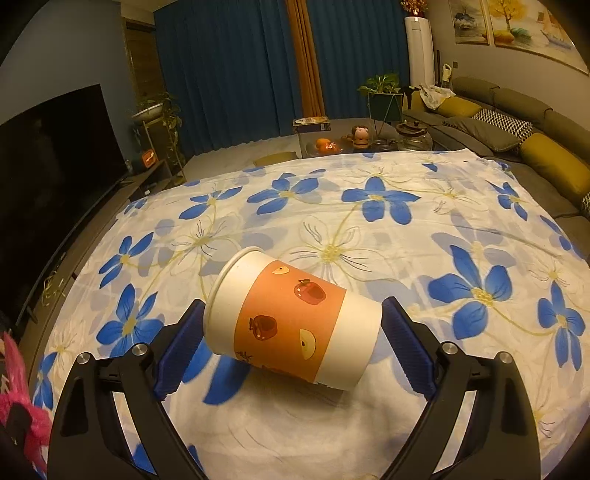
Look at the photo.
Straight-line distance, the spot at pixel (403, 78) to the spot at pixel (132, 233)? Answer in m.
3.393 m or so.
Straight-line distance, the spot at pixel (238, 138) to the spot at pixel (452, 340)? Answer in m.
3.112 m or so.
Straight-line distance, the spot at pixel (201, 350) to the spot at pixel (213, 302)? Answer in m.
0.078 m or so.
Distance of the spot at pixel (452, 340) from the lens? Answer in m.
It's roughly 0.122 m from the lens.
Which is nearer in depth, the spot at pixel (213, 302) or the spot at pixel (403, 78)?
The spot at pixel (213, 302), by the look of it.
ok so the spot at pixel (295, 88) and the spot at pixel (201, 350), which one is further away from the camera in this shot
I'd go with the spot at pixel (295, 88).
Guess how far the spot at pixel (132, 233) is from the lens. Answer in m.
0.296 m.
